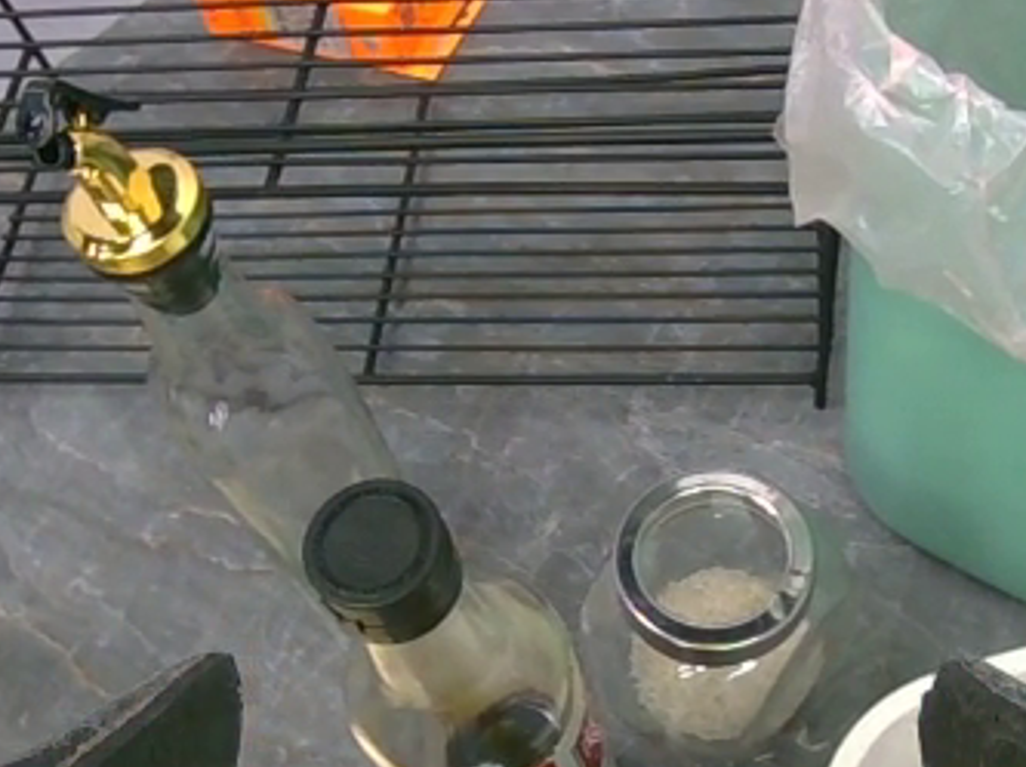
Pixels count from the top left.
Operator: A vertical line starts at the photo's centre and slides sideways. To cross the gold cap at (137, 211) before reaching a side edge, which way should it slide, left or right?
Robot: left
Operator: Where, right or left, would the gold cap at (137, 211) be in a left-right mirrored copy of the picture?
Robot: right
